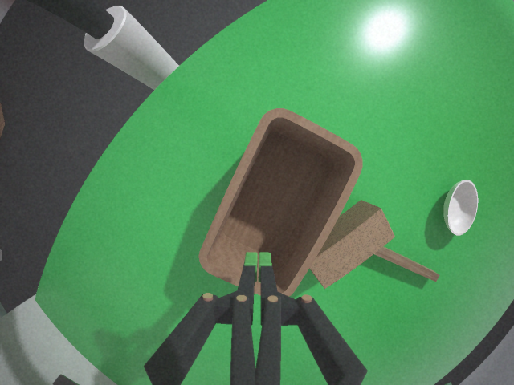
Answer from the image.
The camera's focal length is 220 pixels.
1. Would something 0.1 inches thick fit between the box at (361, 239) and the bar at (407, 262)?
Yep
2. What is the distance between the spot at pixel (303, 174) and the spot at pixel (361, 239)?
About 3.9 inches
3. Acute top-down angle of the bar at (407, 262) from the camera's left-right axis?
About 25°
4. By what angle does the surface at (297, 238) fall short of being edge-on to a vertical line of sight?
About 0°
